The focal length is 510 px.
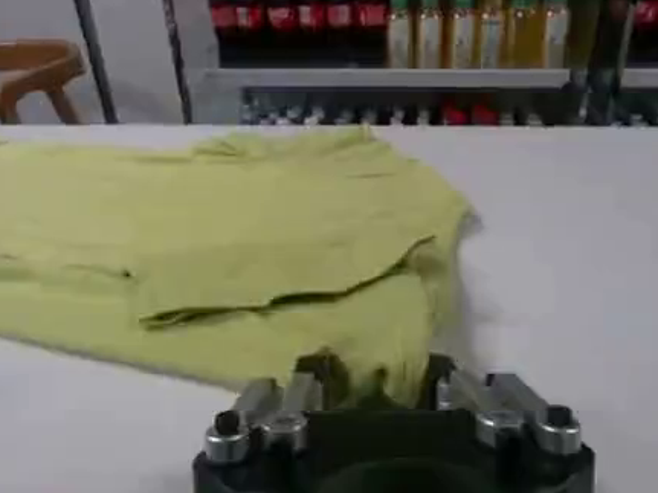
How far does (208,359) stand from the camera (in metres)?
0.246

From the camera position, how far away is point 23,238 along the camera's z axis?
368 mm

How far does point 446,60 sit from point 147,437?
120.1 centimetres

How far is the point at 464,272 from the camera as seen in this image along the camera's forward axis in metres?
0.308

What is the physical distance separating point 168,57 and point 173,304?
1855 millimetres

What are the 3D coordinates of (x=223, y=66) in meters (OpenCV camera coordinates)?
(-0.266, -0.458, 1.320)

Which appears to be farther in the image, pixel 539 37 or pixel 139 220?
pixel 539 37

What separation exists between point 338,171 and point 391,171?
0.049 m

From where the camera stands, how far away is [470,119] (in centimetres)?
129.7

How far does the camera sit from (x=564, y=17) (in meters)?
1.134

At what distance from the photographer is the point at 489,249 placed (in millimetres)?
330

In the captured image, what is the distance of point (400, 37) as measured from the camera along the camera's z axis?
3.973 feet

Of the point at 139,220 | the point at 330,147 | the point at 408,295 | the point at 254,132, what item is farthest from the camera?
the point at 254,132

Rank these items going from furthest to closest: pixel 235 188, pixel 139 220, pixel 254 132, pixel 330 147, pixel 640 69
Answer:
pixel 640 69 > pixel 254 132 > pixel 330 147 > pixel 235 188 > pixel 139 220

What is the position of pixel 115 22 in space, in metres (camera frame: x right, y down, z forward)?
(-0.766, -0.807, 1.891)

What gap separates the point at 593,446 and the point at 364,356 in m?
0.102

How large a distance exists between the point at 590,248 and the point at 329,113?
1.193m

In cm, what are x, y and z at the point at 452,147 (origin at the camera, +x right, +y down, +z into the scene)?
(12.7, -10.1, 51.1)

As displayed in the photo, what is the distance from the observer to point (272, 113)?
4.894 ft

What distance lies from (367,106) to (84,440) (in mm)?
1382

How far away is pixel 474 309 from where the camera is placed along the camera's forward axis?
0.276 m

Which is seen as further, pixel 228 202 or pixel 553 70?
pixel 553 70

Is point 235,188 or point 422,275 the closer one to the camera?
point 422,275
